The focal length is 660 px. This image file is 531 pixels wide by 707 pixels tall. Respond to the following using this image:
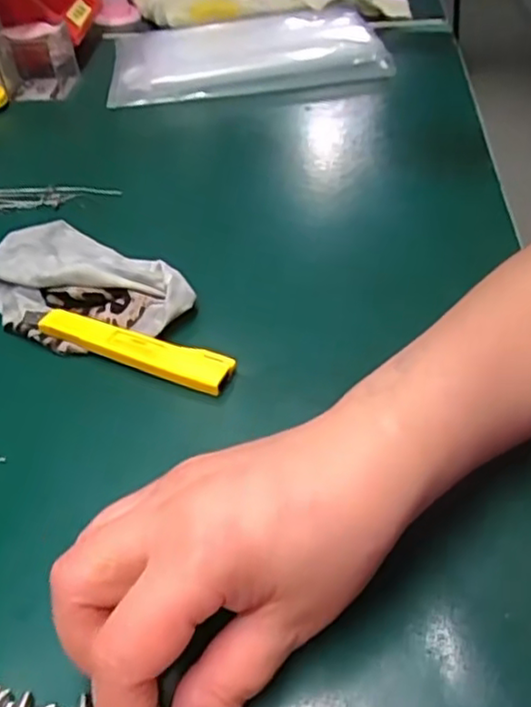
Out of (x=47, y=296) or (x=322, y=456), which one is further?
(x=47, y=296)

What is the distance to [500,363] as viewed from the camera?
0.874ft

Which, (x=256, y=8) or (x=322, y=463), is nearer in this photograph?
(x=322, y=463)

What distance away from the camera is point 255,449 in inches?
9.27

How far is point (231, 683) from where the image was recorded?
0.218 metres

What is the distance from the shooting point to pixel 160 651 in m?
0.199

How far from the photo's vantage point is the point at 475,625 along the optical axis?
24.2cm

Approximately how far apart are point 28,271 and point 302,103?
314 millimetres

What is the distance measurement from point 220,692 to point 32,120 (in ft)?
1.850

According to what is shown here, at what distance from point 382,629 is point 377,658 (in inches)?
0.41

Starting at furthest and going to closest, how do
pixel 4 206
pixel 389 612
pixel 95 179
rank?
1. pixel 95 179
2. pixel 4 206
3. pixel 389 612

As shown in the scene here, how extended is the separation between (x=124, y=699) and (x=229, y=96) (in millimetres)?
511

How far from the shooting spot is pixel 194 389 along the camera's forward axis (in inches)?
13.35

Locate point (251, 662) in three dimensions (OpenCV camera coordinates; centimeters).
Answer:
(-0.4, 10.0, 21.8)

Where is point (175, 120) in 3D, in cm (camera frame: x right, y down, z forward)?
(-8.0, -20.9, 58.2)

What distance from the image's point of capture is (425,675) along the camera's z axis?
0.234 metres

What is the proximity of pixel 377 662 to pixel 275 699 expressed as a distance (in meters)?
0.038

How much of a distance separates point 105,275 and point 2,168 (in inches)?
14.19

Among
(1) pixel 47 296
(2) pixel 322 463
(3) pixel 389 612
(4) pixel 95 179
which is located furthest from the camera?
(4) pixel 95 179

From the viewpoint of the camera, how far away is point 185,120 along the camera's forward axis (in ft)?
1.906

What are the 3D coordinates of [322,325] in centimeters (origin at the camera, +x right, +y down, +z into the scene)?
(6.1, -3.0, 69.6)

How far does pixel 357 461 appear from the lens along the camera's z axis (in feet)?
0.746
